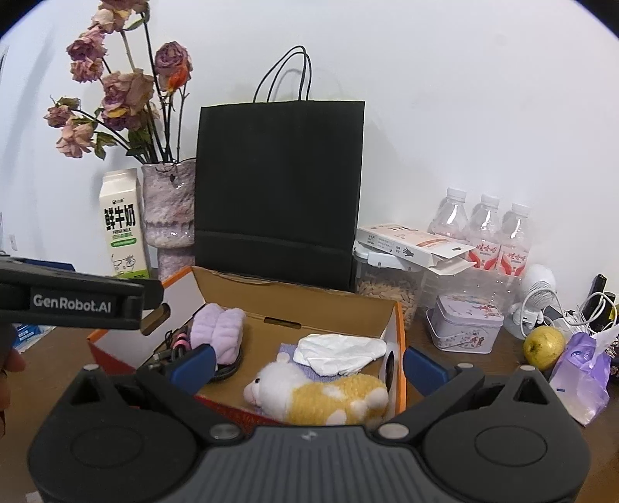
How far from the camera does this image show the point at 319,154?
0.347 meters

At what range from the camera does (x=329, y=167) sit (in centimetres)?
35.0

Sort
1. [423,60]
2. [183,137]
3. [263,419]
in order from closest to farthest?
1. [263,419]
2. [423,60]
3. [183,137]

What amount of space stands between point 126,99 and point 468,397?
1.538 feet

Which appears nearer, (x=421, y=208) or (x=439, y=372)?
(x=439, y=372)

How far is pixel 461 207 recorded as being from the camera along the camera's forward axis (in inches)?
16.06

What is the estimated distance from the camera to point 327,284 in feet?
1.364

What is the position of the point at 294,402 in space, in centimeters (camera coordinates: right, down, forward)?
(-1.4, 10.3, 22.4)

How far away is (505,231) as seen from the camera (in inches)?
16.04

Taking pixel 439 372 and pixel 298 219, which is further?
pixel 298 219

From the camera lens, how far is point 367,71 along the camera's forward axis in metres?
0.380

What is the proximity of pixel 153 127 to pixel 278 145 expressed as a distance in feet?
0.781

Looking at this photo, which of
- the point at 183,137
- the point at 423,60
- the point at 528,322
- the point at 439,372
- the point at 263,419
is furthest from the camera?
the point at 183,137

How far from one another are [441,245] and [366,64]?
0.322 meters

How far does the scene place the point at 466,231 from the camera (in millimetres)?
426

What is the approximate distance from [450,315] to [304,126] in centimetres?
32.7

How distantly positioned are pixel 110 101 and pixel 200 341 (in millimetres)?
361

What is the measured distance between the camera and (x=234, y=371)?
12.91 inches

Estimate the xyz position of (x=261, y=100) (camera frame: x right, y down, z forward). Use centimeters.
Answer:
(-8.8, -31.8, 43.4)

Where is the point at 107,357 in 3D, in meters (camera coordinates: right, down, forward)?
(-0.212, 0.082, 0.236)

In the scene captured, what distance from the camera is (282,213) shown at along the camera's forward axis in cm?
39.4

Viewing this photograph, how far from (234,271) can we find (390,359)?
27.2cm

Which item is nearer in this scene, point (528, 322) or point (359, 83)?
point (359, 83)
